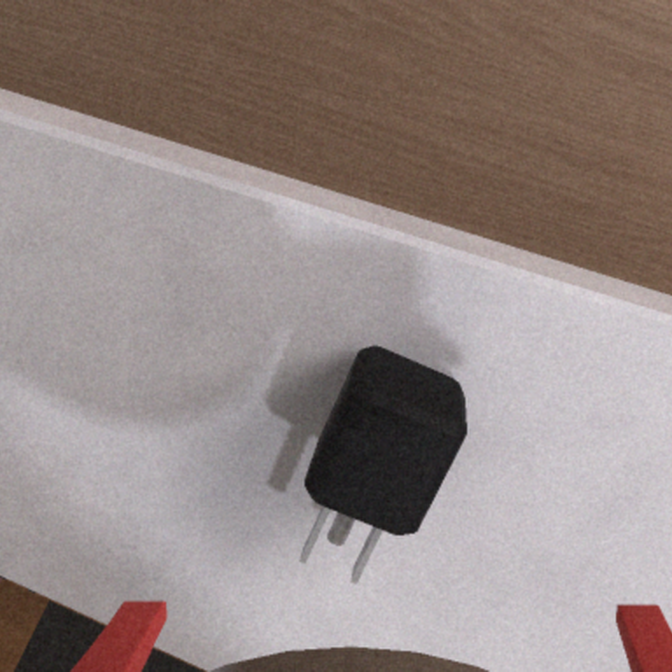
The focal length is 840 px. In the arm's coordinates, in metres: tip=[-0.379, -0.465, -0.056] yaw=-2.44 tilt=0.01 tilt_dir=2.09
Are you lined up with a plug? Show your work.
Plug: at (384, 448)
Where the gripper would land: (401, 504)
Error right in the image ≈ -0.003 m
Error up in the image ≈ 0.013 m
Image right, in the arm's axes = (cos(yaw), sin(yaw)) = (cos(-2.44), sin(-2.44)) = (-0.764, -0.645)
Image up, in the arm's axes = (-sin(yaw), cos(yaw)) = (0.645, -0.764)
Move = error right × image right + error up × image up = -0.003 × (-0.764, -0.645) + 0.013 × (0.645, -0.764) = (0.011, -0.008) m
New position = tip + move = (-0.379, -0.465) + (0.011, -0.008) = (-0.368, -0.473) m
Distance to move = √(0.011² + (-0.008)²) = 0.014 m
Lined up (within 0.02 m)? 0.014 < 0.02, so yes
